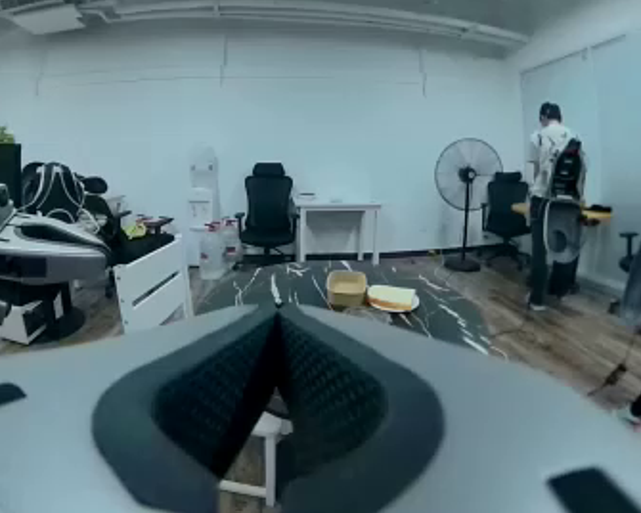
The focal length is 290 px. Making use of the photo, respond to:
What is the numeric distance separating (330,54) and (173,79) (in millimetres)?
1883

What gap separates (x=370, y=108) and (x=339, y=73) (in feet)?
1.778

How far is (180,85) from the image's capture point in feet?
8.548

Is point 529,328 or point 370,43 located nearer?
point 529,328

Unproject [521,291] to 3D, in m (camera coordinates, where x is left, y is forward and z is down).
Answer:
(-1.843, 2.548, 0.411)

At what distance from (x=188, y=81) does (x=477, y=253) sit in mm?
4111

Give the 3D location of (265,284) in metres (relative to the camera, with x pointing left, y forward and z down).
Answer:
(0.182, 0.976, 0.096)

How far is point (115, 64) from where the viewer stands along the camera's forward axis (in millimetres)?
2371

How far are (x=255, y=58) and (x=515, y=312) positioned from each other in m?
3.538

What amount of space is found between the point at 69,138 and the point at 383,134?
3.860 m

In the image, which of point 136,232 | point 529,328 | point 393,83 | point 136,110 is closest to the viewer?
point 529,328

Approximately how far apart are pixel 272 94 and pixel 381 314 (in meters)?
2.867

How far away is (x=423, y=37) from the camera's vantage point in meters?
2.889

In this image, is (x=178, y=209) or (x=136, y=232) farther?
(x=178, y=209)

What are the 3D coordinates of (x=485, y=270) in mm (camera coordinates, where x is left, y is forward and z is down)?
(-1790, 3105, 225)

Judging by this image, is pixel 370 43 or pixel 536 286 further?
pixel 370 43

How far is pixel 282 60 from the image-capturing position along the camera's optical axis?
2.723m

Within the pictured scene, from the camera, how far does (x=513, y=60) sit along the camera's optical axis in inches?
114.08

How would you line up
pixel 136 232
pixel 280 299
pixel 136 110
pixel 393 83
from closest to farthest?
pixel 280 299
pixel 136 232
pixel 136 110
pixel 393 83

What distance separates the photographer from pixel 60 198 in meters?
1.268

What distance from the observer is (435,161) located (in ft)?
10.901

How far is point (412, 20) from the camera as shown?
2.372 m

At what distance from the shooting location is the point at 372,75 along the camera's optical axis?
9.620 feet
